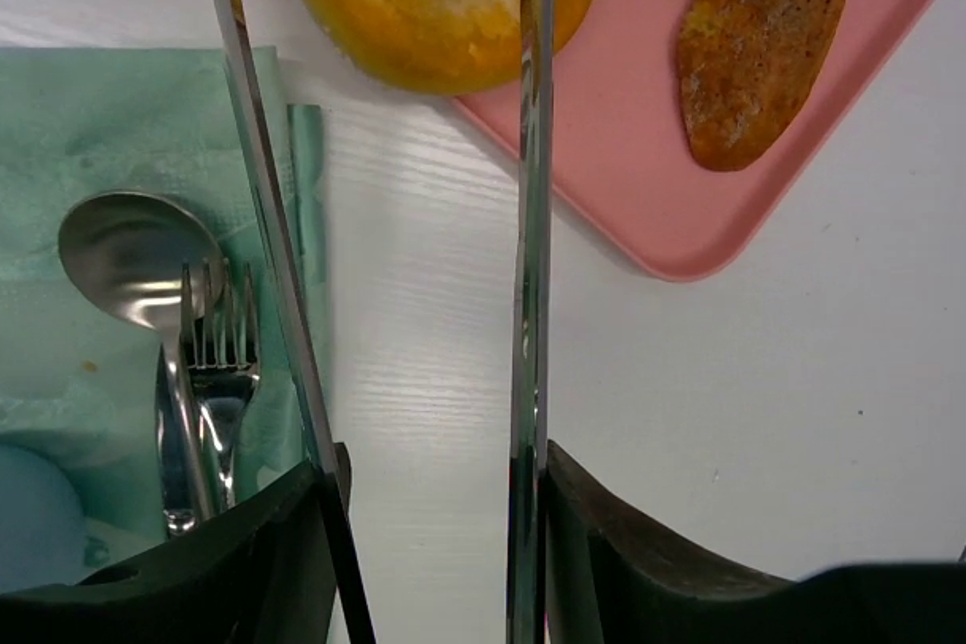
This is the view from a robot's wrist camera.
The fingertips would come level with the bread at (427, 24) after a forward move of 4.0 inches.
